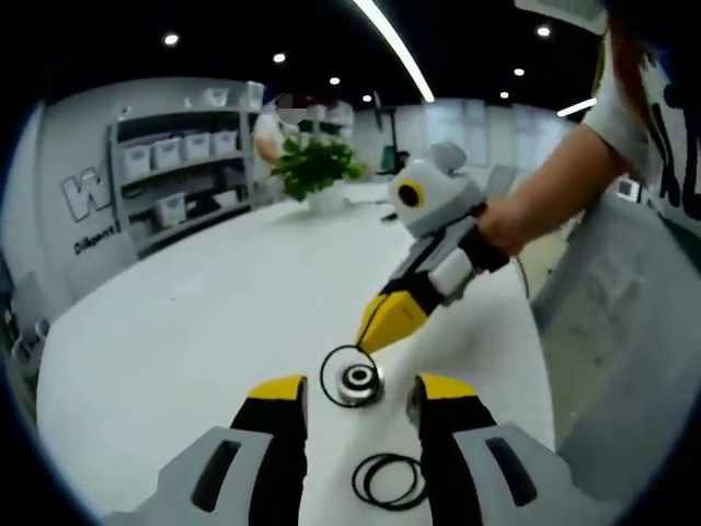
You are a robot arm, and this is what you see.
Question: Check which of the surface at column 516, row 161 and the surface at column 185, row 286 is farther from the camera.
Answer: surface at column 516, row 161

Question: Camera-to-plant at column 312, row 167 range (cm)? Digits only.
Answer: 74.6

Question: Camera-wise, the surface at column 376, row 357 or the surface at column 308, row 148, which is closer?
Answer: surface at column 376, row 357

